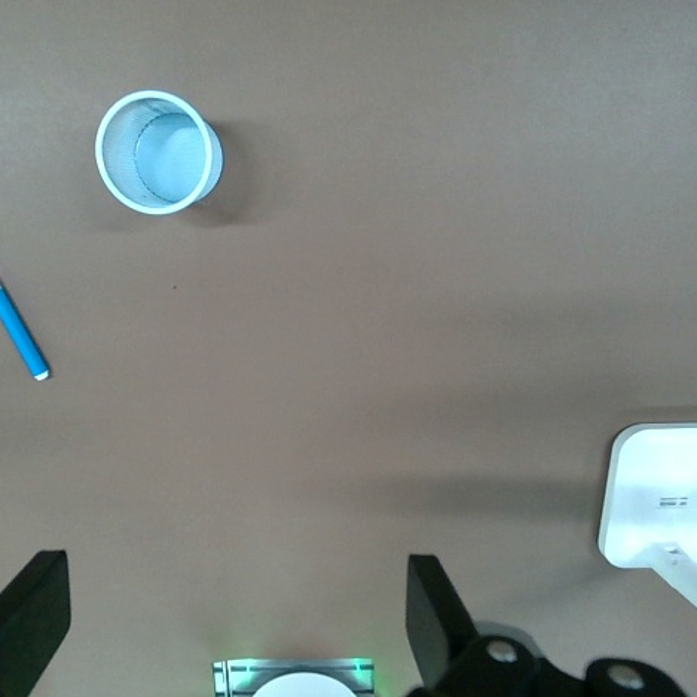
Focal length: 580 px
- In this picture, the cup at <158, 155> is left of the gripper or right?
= left
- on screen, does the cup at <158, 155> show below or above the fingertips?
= above
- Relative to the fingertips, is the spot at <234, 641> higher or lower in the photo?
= lower
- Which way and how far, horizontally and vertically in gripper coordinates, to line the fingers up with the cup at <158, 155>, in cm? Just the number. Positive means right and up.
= (-10.0, 20.3)
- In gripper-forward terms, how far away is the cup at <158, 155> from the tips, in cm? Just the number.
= 38.7
